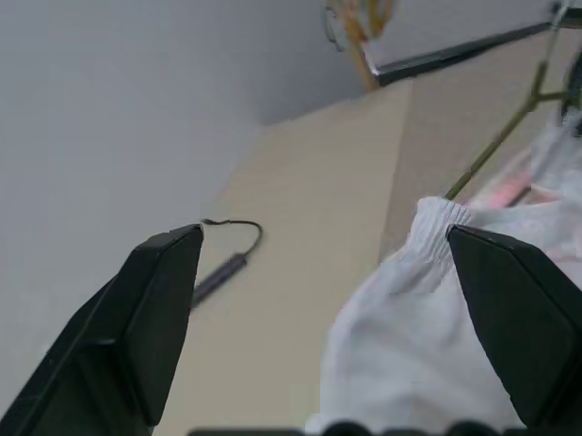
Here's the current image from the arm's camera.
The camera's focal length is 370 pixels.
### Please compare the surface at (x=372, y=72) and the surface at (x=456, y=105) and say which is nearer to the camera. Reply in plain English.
The surface at (x=456, y=105) is in front.

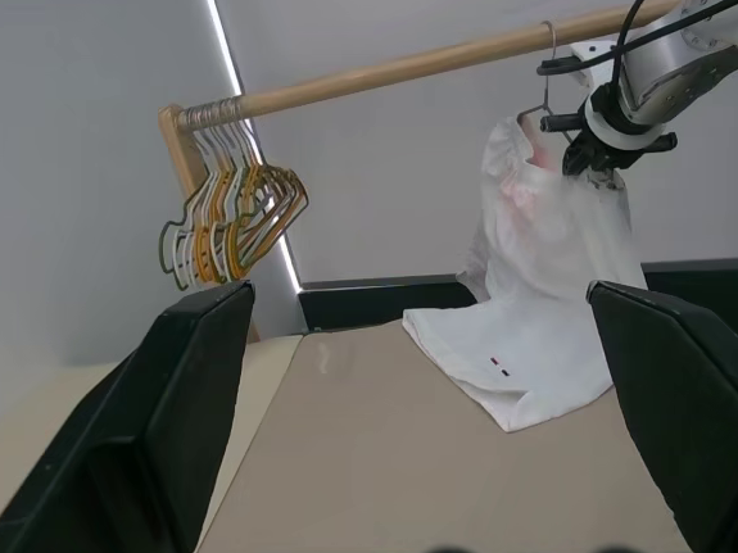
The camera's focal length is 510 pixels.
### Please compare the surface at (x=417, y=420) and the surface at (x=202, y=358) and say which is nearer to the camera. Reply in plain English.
The surface at (x=202, y=358) is in front.

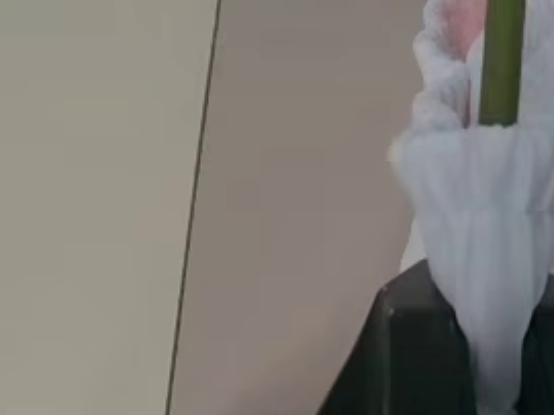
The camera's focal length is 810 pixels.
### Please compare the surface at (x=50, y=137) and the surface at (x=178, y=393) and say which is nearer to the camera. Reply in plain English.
The surface at (x=178, y=393) is in front.

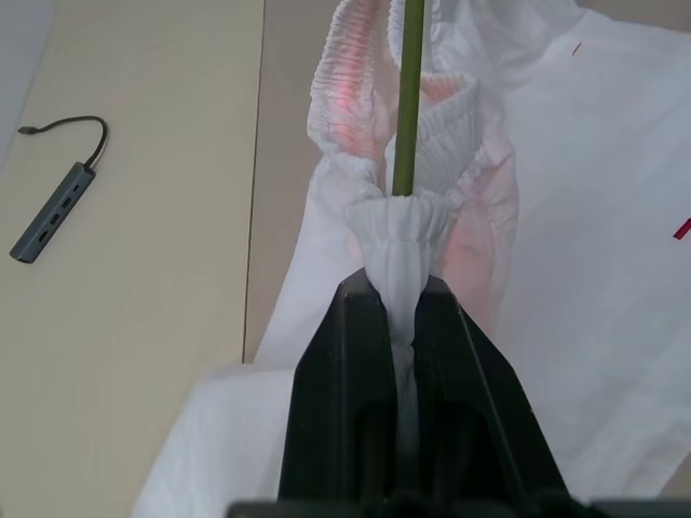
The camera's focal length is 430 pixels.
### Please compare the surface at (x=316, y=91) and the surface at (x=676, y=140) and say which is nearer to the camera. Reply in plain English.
The surface at (x=316, y=91) is in front.

